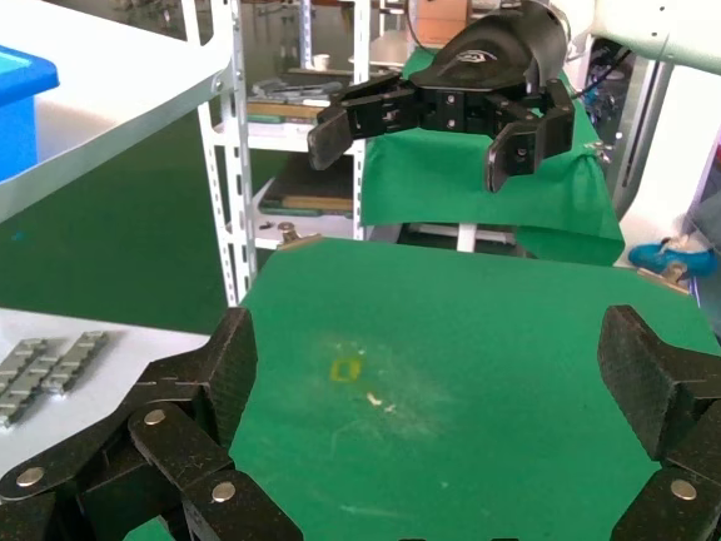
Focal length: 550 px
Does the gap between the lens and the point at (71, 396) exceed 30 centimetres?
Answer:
yes
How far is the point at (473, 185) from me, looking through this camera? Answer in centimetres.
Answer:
147.6
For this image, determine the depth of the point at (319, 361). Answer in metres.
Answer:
0.622
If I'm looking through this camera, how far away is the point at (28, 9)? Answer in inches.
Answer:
24.6
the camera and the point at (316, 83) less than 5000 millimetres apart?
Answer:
yes
